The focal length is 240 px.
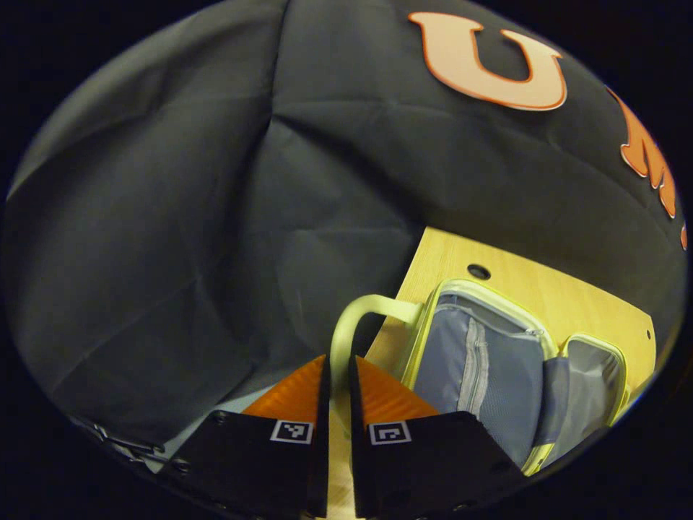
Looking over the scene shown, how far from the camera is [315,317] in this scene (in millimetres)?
779

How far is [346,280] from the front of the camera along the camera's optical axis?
2.406 ft

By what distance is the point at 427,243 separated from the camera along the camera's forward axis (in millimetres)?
508

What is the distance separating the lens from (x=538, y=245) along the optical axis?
0.441m

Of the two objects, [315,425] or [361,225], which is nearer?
[315,425]

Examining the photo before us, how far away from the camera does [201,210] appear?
40.8 centimetres

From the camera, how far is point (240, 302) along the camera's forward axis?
60.2 centimetres

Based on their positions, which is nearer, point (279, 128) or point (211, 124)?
point (211, 124)

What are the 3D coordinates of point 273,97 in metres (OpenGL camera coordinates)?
(-0.181, 0.470, -0.424)

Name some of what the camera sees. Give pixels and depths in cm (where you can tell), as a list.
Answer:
- wooden table [528,282]: 40.1 cm
- suitcase handle [348,325]

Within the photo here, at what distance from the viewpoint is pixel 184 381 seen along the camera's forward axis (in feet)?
1.419

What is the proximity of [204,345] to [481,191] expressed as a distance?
81.9cm

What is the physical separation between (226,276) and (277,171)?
1.109ft

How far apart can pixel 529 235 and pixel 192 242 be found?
787mm

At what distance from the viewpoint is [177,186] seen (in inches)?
13.20

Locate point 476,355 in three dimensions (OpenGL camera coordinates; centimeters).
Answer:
(16.2, -13.3, -23.0)

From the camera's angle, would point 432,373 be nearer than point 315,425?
No

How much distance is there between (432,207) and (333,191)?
266 millimetres
